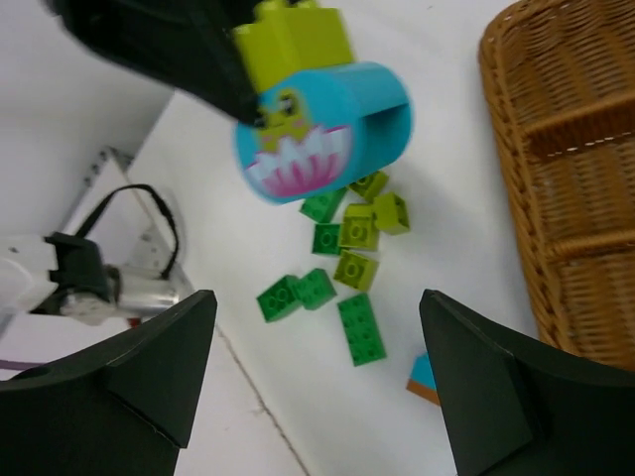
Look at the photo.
the lime-yellow lego @ <293, 41> range from camera	12.3 cm.
the wicker tray @ <575, 149> z distance from camera	29.7 cm.
the surface at <231, 354> observed depth	45.4 cm.
measured distance the wicker tray @ <575, 149> to the lime-yellow lego @ <293, 41>	26.7 cm.
the surface at <208, 381> range from camera	46.5 cm.
